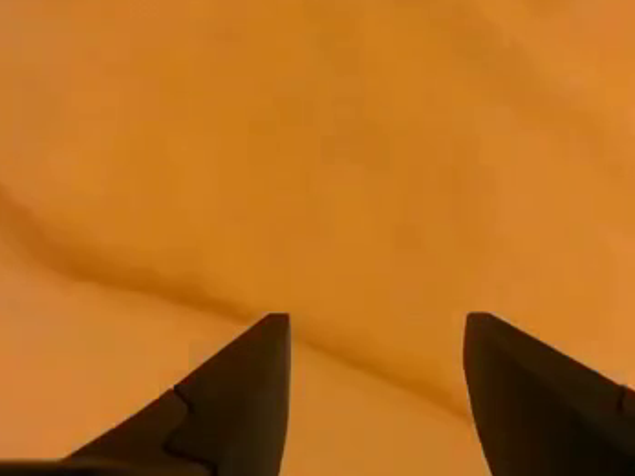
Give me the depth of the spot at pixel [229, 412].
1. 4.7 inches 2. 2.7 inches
2.
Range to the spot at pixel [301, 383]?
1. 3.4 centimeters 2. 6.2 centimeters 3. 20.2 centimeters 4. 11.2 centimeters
3.
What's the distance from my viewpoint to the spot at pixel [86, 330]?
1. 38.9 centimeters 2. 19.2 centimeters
2.
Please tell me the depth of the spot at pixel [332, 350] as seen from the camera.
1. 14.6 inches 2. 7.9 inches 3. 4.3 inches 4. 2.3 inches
2.
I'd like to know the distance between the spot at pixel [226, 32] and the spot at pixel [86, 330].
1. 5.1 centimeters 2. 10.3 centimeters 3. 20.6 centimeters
2.
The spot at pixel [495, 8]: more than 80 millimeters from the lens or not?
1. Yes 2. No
1.
